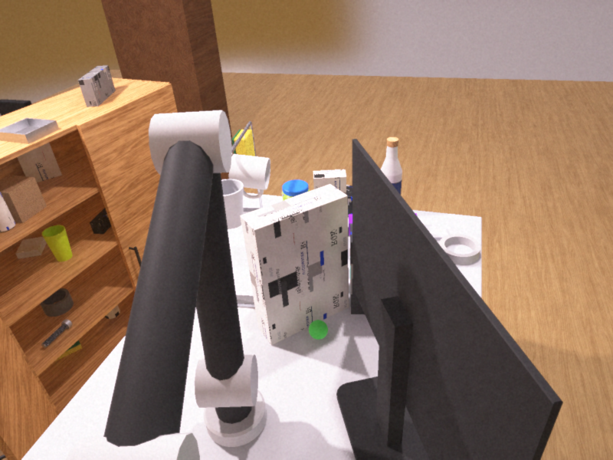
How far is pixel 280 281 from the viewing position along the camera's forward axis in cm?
88.4

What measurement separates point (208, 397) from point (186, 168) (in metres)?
0.377

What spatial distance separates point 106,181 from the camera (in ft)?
4.873

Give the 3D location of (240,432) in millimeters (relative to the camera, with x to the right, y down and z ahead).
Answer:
(-107, 332, 756)

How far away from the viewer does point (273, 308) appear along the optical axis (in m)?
0.908

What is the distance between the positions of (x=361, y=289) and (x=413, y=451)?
11.07 inches

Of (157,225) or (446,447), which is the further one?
(446,447)

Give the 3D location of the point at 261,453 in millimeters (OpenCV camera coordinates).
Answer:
(-74, 368, 760)

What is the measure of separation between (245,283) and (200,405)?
1.390ft

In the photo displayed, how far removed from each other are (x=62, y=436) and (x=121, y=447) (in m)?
0.556

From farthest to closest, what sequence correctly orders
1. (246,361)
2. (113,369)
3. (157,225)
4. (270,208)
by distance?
1. (113,369)
2. (270,208)
3. (246,361)
4. (157,225)

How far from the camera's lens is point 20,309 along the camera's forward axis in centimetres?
132.6

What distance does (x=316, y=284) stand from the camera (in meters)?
0.942

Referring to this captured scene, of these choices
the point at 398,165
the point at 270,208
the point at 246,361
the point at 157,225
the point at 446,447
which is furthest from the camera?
the point at 398,165

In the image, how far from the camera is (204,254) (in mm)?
640

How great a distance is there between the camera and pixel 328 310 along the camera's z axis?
1001 mm

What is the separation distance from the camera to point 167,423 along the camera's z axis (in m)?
0.389

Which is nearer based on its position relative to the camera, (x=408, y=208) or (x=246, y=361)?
(x=408, y=208)

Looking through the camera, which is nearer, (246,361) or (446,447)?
(446,447)

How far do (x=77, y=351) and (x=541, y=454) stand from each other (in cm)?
175.4

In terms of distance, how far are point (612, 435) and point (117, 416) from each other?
177.8 cm

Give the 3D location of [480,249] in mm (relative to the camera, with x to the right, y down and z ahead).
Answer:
(430, 48, 1143)

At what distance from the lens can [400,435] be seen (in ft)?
2.417
